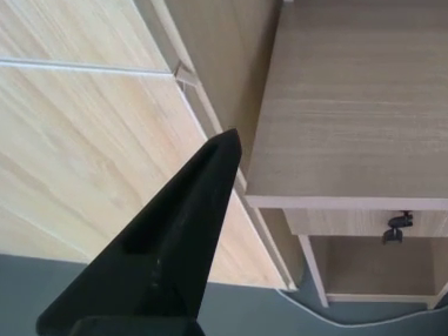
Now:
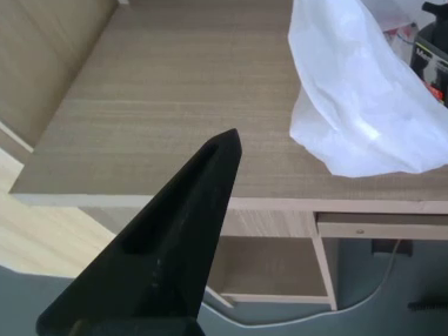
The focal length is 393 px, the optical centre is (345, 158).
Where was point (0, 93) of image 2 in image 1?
[220, 92]
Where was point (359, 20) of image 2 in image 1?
out of view
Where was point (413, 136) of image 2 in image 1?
out of view
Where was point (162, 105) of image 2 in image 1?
[369, 105]
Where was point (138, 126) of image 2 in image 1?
[352, 126]
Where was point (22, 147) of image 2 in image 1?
hidden
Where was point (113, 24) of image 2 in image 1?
[285, 21]
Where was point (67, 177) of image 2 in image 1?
[299, 180]
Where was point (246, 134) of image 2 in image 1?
out of view
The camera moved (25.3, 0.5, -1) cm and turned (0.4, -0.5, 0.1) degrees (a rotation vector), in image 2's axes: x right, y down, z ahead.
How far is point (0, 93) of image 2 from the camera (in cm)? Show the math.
Same point in image 1: (220, 92)
Lens distortion: small
With the camera's turn undone = (220, 92) rotated by (-0.4, 0.5, -0.1) degrees = (224, 95)
Parallax in x = 224 - 0 = 224 px
Pixels from centre = 224 - 345 = -121 px
Depth = (focal length * move right - pixels from centre * move ahead) / parallax = (393 * 25.3 - (-121) * (-1)) / 224 = (9942.9 - 121) / 224 = 9821.9 / 224 = 43.8 cm
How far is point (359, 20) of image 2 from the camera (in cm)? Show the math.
Same point in image 1: out of view, so can't triangulate
Depth by eye ≈ 36.6 cm
